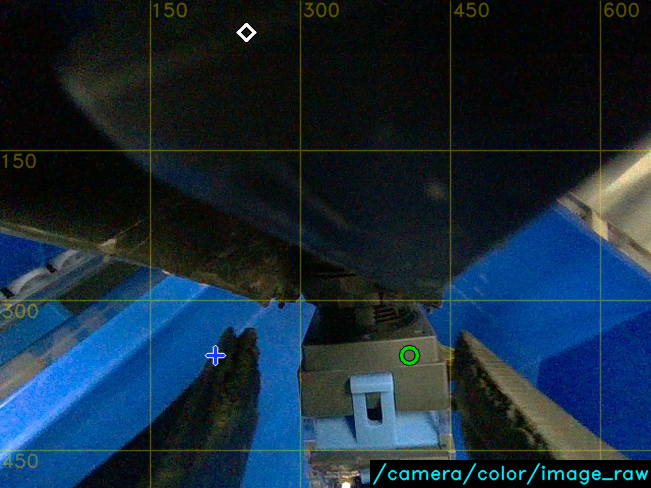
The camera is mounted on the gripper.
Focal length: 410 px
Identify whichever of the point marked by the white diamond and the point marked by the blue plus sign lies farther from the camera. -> The point marked by the blue plus sign, by depth.
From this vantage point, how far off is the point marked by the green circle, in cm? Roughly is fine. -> Estimated at 9 cm.
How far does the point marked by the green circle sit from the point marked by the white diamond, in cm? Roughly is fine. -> About 7 cm.
